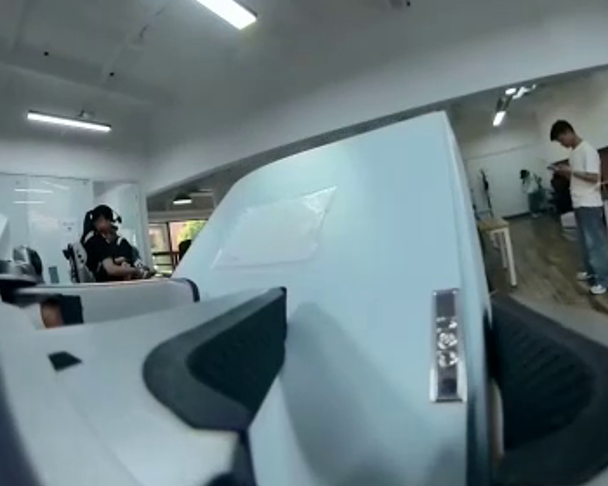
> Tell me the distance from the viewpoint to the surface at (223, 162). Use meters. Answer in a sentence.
The estimated depth of the surface at (223, 162) from the camera is 3.82m.
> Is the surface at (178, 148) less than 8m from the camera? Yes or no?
Yes.
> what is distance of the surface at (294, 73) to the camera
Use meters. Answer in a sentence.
The surface at (294, 73) lies at roughly 2.94m from the camera.
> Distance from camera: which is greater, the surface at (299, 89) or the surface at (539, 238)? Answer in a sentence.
Out of the surface at (299, 89) and the surface at (539, 238), the one further from the camera is the surface at (539, 238).
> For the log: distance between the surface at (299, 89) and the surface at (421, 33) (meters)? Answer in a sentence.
Taking depth into account, the surface at (299, 89) and the surface at (421, 33) are 1.64m apart.
